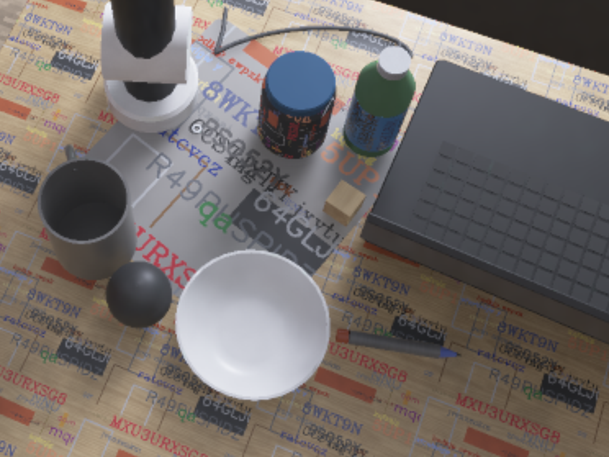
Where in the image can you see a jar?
(297, 104)

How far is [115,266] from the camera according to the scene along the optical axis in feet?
3.36

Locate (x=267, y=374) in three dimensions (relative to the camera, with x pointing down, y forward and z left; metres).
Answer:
(0.143, 1.018, 0.037)

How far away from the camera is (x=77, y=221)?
1.06 metres

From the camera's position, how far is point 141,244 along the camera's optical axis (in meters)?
1.06

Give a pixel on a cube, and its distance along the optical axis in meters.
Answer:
(344, 203), 1.065 meters

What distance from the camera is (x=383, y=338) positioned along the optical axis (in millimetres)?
1037

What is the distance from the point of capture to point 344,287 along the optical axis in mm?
1065

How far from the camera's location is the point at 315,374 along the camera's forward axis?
3.382 feet

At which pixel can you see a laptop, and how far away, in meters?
[567,220], 1.100 meters

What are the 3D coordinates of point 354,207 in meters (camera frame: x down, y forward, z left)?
(-0.022, 1.065, -0.050)

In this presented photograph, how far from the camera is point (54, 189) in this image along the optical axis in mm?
986

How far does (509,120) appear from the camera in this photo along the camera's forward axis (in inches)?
44.73
